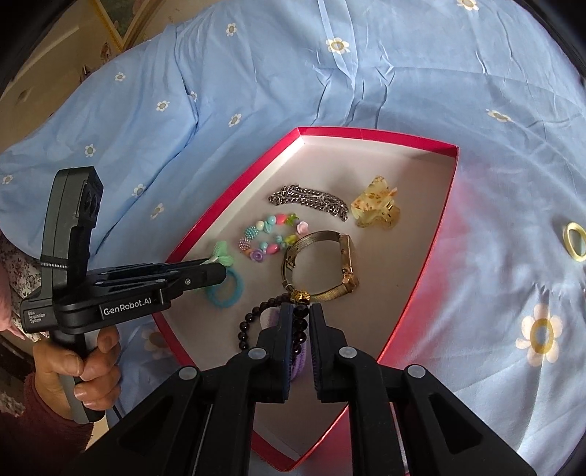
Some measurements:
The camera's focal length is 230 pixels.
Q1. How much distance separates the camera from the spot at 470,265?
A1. approx. 12.5 centimetres

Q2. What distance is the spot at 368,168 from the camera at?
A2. approx. 21.8 centimetres

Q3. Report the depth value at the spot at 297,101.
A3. approx. 40.3 centimetres

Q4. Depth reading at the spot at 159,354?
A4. approx. 16.8 centimetres

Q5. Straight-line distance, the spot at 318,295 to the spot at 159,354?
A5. approx. 16.1 centimetres

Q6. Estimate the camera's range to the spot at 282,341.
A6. approx. 8.6 centimetres

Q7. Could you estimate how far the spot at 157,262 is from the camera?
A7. approx. 28.4 centimetres

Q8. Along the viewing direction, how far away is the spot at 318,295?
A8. approx. 14.8 centimetres

